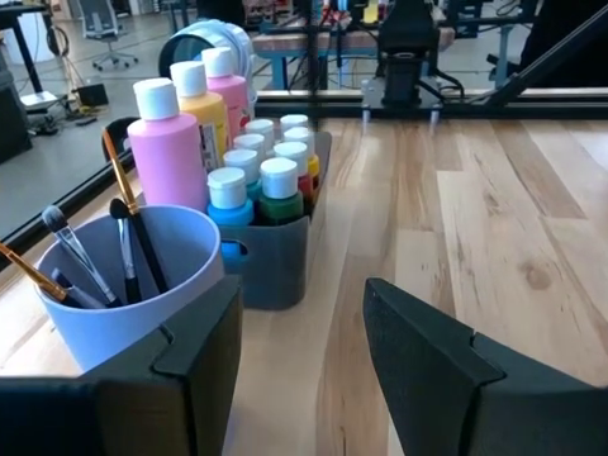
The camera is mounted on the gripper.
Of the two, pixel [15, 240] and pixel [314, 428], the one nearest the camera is pixel [314, 428].
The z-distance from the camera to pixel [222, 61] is 0.37 m.
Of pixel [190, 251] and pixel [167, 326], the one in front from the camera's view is pixel [167, 326].
